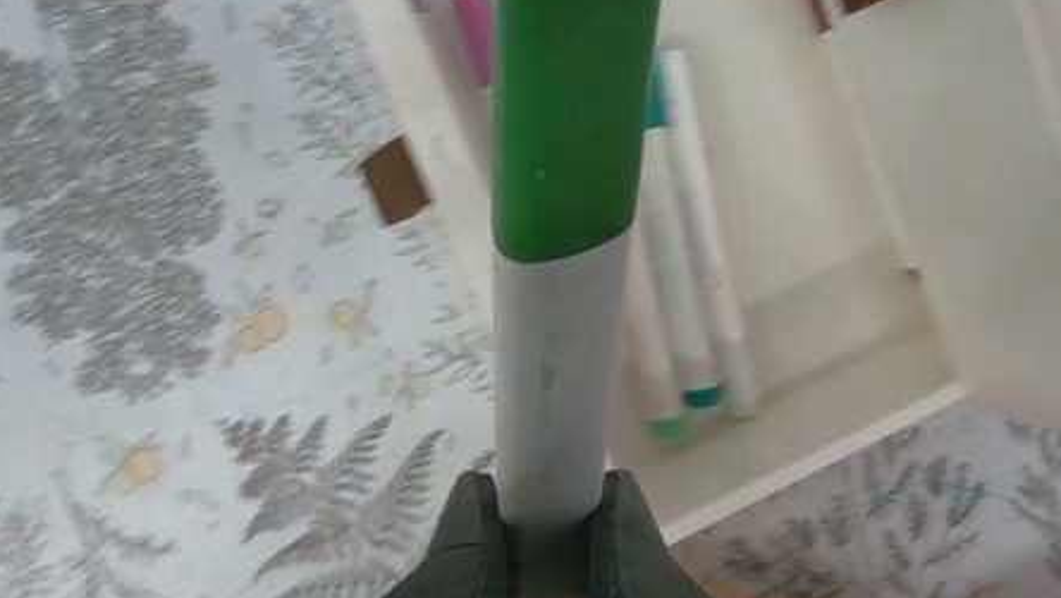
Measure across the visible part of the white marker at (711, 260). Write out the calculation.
Physical size ≈ 12.2 cm
Edge pixels: (667, 51), (745, 416)
Apparent size = sqrt((745 - 667)^2 + (416 - 51)^2) = 373 px
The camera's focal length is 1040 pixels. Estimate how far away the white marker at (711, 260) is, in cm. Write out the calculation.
Distance = focal length * physical size / apparent size = 1040 * 12.2 / 373 = 34.0 cm
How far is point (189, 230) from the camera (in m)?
0.327
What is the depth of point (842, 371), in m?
0.356
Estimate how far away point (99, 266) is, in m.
0.322
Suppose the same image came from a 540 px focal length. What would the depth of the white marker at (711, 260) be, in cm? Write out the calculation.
Distance = focal length * physical size / apparent size = 540 * 12.2 / 373 = 17.7 cm
